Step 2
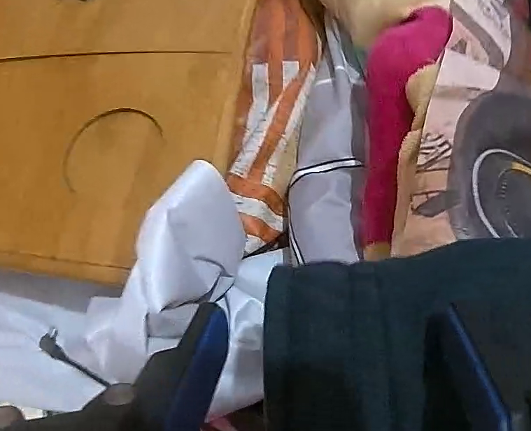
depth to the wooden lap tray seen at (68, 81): 29 cm
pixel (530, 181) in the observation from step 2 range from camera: 17 cm
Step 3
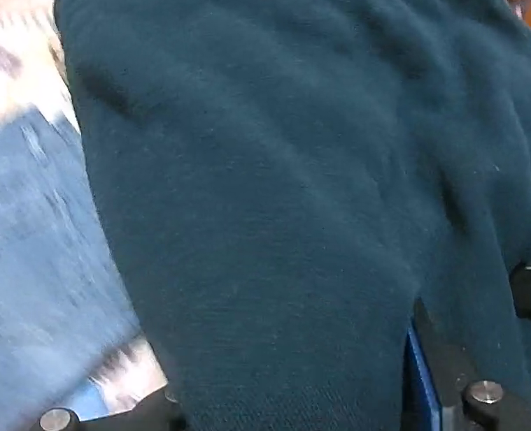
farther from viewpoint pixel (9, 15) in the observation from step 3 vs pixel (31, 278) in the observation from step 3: pixel (9, 15) in the observation from step 3
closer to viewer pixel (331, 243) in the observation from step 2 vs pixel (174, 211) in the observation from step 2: pixel (174, 211) in the observation from step 2
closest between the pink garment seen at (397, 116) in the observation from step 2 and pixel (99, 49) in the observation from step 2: the pink garment seen at (397, 116) in the observation from step 2
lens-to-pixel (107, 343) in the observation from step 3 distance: 28 cm
